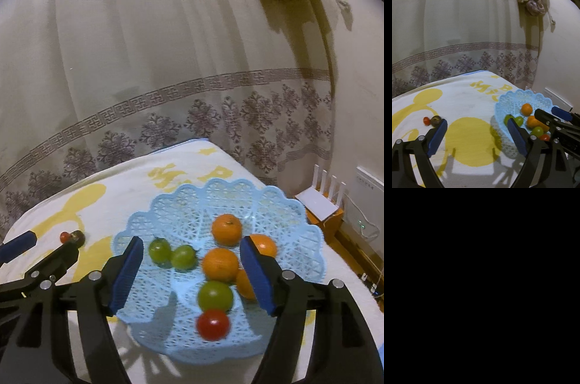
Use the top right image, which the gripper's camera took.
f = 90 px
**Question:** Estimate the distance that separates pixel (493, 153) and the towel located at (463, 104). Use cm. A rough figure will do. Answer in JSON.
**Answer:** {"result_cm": 19}

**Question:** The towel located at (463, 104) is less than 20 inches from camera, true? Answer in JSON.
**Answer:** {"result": true}

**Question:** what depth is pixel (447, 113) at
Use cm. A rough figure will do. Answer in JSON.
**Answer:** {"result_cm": 27}

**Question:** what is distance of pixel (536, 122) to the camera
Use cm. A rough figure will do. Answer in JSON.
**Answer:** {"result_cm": 20}

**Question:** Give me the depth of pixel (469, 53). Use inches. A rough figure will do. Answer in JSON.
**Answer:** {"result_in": 20}

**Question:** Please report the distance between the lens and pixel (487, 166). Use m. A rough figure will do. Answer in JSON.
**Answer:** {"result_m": 0.15}

